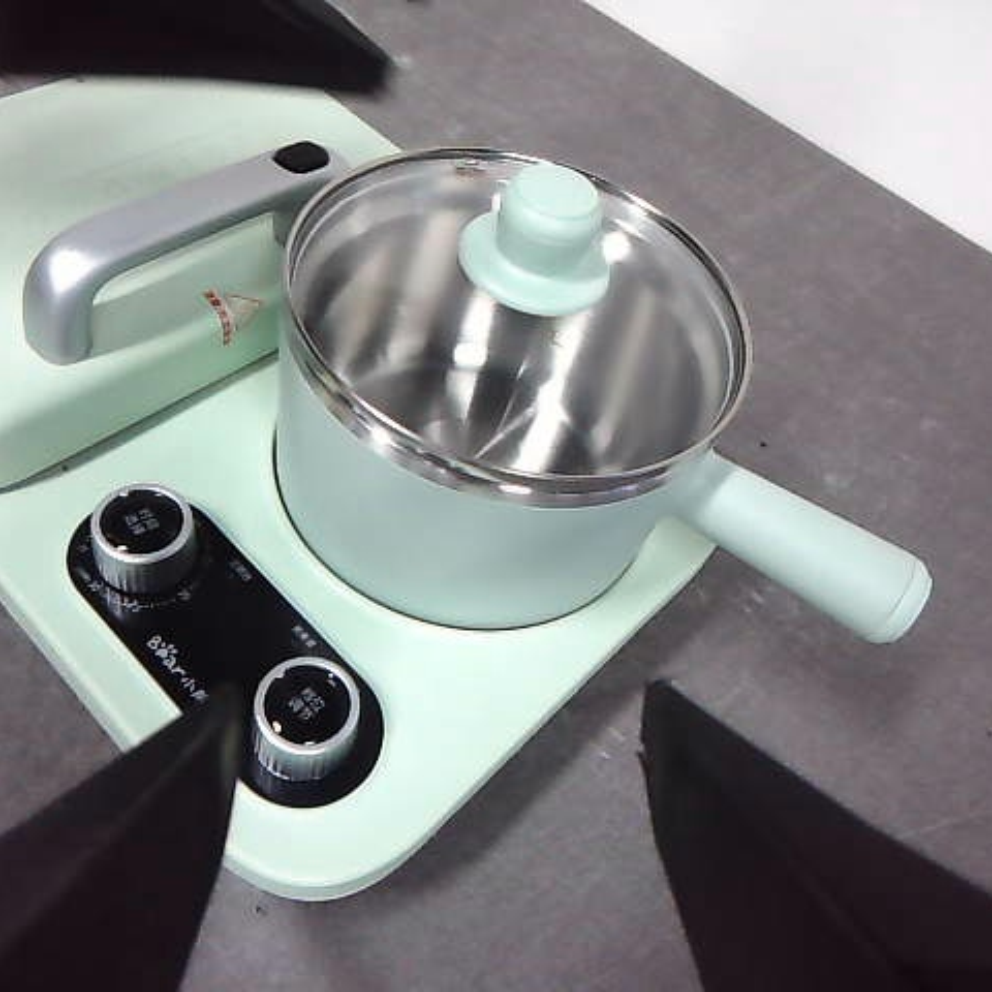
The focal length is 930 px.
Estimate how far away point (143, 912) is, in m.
0.09
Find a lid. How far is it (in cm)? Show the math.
Position in the image: (554, 280)
Edge pixels: (288, 266), (740, 391)
Size in the image = √((740 − 288)² + (391 − 266)²) = 469 px
Real size ≈ 15.3 cm
Depth = focal length × real size ÷ size in the image = 930 × 15.3 ÷ 469 = 30.3 cm
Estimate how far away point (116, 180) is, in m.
0.39
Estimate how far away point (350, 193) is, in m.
0.33
